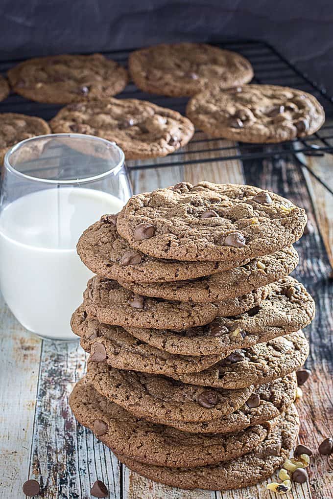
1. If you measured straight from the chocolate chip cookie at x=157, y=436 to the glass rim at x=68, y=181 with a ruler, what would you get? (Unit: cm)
14.7 centimetres
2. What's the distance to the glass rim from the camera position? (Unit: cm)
55.7 centimetres
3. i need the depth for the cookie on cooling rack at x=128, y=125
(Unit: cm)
70.3 centimetres
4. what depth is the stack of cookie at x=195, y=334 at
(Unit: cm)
50.8 centimetres
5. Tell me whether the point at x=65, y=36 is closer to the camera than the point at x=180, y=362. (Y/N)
N
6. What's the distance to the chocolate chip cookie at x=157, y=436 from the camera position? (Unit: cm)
52.4 centimetres
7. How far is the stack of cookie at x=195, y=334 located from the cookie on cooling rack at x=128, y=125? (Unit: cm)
23.8 centimetres
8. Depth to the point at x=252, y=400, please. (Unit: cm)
52.8 centimetres
